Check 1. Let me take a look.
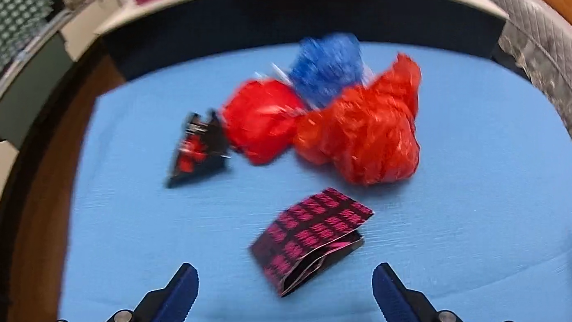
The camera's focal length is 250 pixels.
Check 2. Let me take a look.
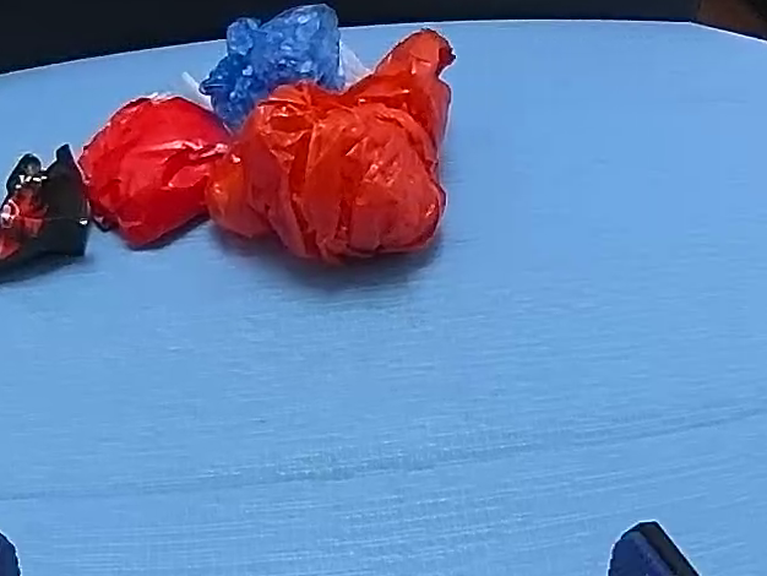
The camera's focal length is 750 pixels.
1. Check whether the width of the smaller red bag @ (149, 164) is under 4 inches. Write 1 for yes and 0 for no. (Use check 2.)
1
